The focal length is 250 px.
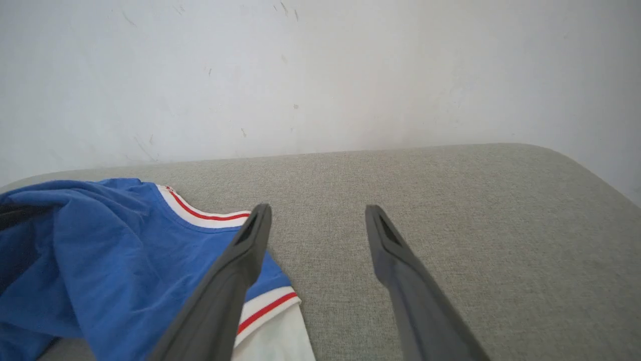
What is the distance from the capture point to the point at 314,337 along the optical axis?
6.71 inches

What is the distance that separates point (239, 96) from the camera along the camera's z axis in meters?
0.480

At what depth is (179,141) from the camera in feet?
1.821

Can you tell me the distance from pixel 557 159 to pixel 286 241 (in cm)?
39.5

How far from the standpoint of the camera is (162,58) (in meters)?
0.449

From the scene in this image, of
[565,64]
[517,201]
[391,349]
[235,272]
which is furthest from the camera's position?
[565,64]

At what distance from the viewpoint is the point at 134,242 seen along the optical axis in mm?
202

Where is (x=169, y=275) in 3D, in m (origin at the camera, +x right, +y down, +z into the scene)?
(-0.125, 0.080, 0.204)

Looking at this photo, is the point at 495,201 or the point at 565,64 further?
the point at 565,64

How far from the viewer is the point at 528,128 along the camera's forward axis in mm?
460

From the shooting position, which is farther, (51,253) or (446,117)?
(446,117)

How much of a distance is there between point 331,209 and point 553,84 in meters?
0.455

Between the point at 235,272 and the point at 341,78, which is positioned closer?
the point at 235,272

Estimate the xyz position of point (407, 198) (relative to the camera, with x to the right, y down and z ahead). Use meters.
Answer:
(0.098, 0.021, 0.276)

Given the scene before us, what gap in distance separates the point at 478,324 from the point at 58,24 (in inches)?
29.49

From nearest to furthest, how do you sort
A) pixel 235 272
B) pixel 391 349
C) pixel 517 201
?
pixel 235 272, pixel 391 349, pixel 517 201

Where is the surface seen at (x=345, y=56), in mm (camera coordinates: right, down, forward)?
(45, -210, 420)

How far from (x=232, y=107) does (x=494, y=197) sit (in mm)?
460

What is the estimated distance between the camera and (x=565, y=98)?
1.373 ft

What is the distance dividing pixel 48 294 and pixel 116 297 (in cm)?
5.4

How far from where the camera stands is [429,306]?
0.064 meters

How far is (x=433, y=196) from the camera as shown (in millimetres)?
278

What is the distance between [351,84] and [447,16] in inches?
6.92
